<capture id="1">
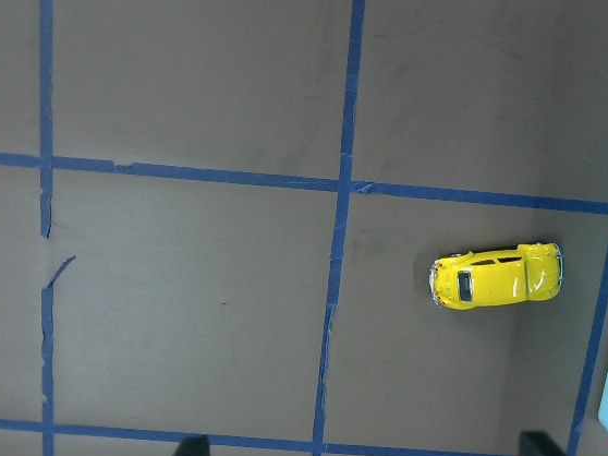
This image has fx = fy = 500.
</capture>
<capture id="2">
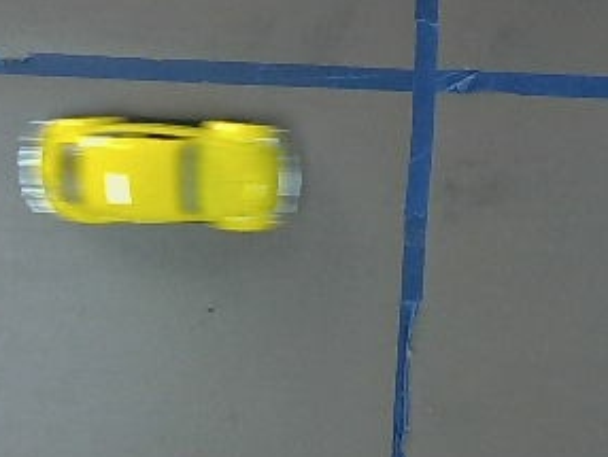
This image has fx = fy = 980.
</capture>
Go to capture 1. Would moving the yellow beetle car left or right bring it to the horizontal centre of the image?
left
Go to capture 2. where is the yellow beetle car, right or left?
left
